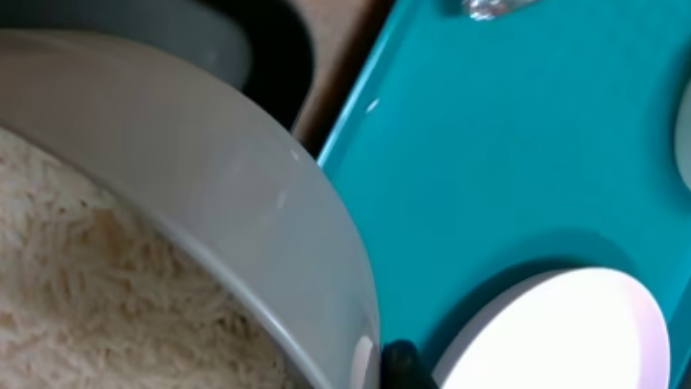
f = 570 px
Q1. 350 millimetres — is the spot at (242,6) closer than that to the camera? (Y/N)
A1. Y

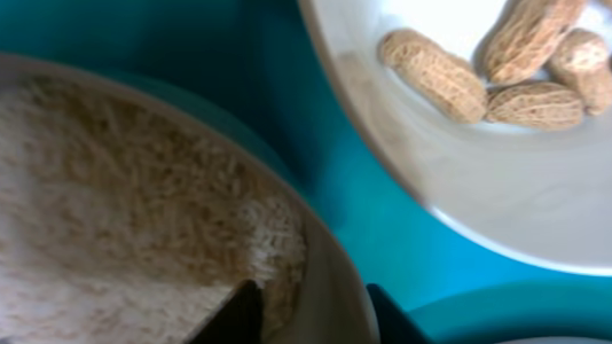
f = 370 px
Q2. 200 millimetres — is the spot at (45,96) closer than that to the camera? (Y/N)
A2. Y

